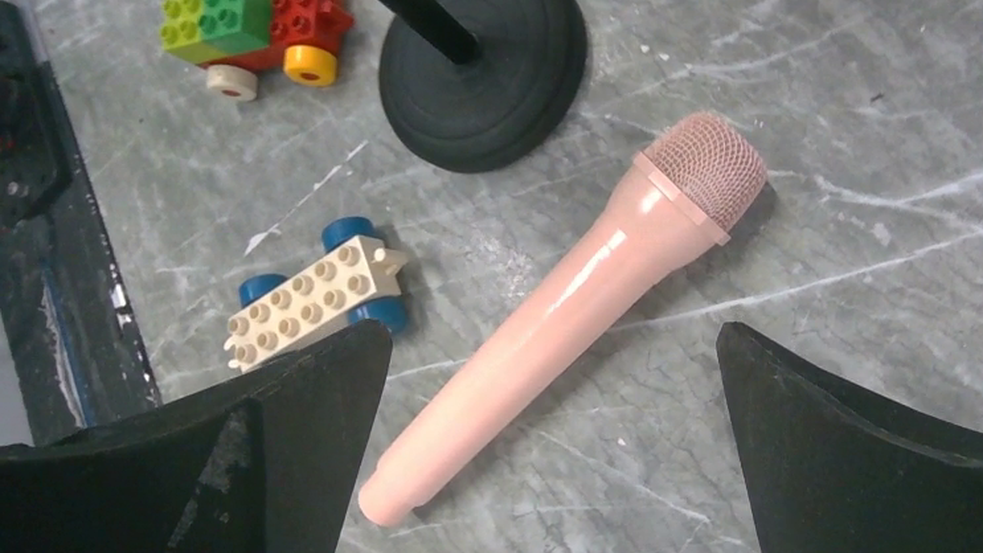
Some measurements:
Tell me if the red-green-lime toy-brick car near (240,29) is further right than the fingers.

No.

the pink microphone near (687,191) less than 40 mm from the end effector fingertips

No.

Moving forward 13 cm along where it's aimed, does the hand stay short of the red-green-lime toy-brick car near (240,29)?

Yes.

